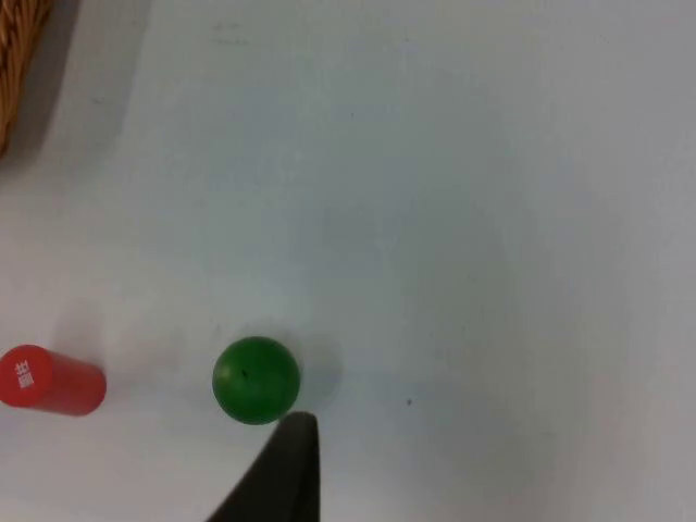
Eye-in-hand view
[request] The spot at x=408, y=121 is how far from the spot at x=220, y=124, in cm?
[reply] 11.5 centimeters
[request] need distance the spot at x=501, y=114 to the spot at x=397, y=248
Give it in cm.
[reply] 10.7 centimeters
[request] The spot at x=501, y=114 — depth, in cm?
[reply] 40.1 centimeters
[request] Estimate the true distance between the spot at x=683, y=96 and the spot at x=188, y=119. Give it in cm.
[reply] 29.8 centimeters
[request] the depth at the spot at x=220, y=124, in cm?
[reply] 40.7 centimeters
